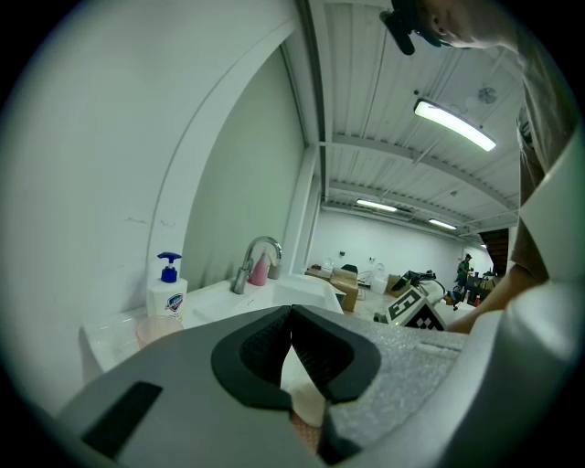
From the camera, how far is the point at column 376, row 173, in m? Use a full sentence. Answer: The estimated depth of the point at column 376, row 173 from the camera is 2.782 m.
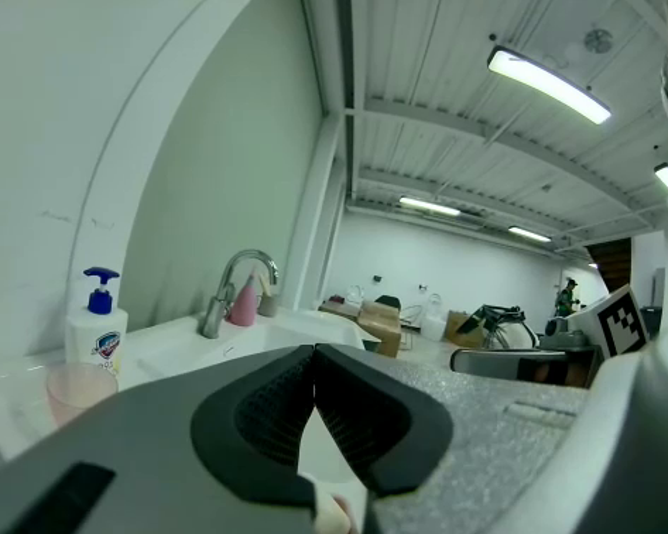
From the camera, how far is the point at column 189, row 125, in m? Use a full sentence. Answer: The estimated depth of the point at column 189, row 125 from the camera is 0.452 m.
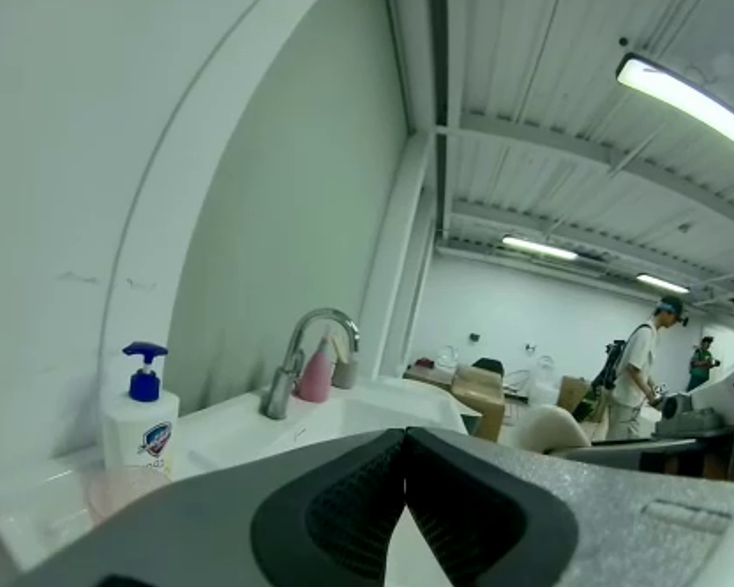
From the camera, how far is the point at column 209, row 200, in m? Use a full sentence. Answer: The estimated depth of the point at column 209, row 200 from the camera is 0.513 m.
